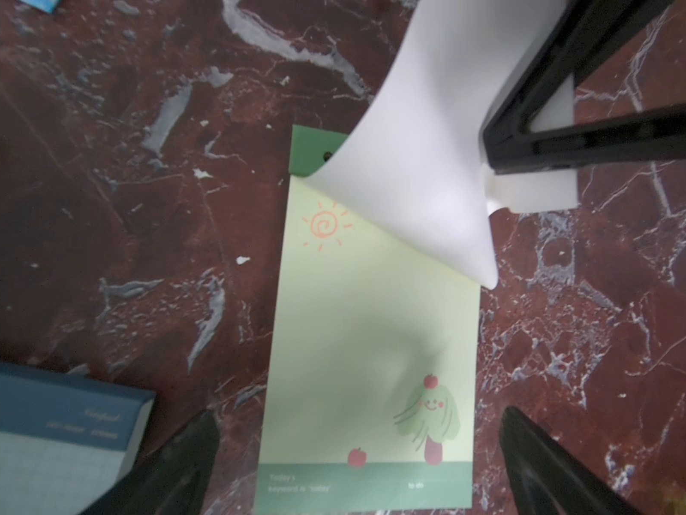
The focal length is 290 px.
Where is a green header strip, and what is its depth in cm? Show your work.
Pixel: (328, 487)
Opposite edges: (256, 489), (471, 487)
Apparent size = √((471 - 256)² + (489 - 487)²) = 215 px
Physical size ≈ 8.7 cm
Depth = focal length × physical size / apparent size = 290 × 8.7 / 215 = 11.7 cm
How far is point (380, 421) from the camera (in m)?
0.118
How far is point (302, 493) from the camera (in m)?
0.109
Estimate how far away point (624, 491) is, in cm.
15.8
